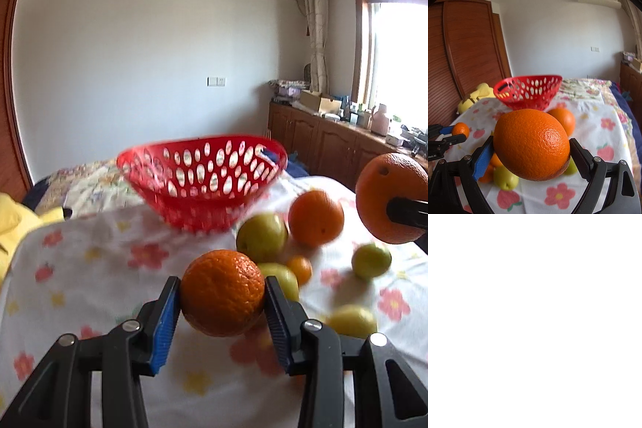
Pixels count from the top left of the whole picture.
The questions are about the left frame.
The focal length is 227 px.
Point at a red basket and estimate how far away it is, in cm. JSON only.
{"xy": [202, 186], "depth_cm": 41.9}
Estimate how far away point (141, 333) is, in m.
0.072
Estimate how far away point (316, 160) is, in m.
1.701
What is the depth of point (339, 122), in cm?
139.9
